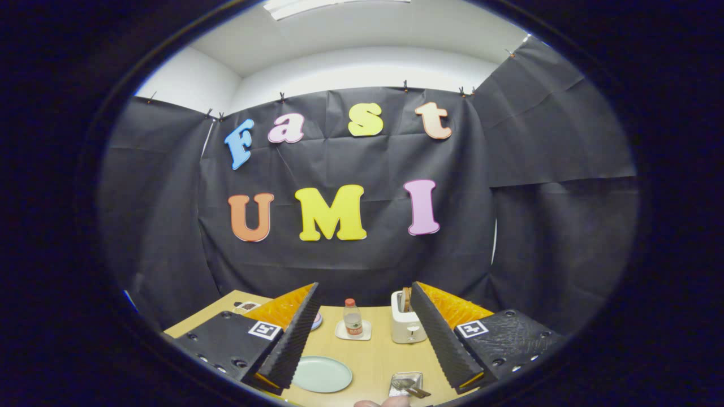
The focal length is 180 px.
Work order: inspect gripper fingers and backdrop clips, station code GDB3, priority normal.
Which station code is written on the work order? The station code on the work order is GDB3.
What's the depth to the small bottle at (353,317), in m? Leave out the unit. 0.474
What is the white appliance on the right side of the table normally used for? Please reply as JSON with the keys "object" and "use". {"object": "toaster", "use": "toasting slices of bread"}
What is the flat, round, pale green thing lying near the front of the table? A plate
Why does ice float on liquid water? Ice floats because water expands as it freezes, making ice less dense than liquid water.
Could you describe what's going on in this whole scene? A two-jawed gripper with black and orange fingers reaches over a light wooden table holding a few kitchen items. Behind the table, black cloth hangs as a backdrop, with big colourful letters spelling "Fast UMI". The view is through a round fisheye lens, with a bright ceiling light at the top.
